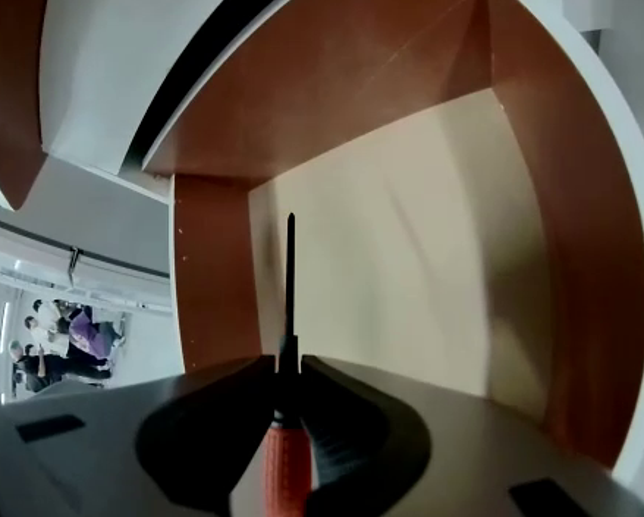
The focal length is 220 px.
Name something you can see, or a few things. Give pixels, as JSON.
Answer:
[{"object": "screwdriver", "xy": [282, 461]}]

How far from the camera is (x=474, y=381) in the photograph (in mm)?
121

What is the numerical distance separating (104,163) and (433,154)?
270 millimetres

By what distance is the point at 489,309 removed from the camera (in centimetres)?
12.1

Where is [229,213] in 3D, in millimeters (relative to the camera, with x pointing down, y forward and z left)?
(-45, 207, 92)

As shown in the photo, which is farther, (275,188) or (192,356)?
(275,188)

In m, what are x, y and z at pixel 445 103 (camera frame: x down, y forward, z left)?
(-0.105, 0.128, -0.090)

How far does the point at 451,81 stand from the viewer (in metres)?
0.116

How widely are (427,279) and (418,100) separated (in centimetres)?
12.4

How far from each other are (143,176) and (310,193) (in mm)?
161

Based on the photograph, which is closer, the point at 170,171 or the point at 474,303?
the point at 474,303

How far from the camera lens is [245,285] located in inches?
8.16

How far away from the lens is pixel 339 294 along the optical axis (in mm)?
171

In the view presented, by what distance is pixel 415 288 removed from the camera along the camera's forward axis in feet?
0.472

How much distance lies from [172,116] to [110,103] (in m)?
0.046

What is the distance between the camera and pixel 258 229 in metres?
0.215

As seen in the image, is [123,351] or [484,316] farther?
[123,351]

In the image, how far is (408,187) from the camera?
0.477ft
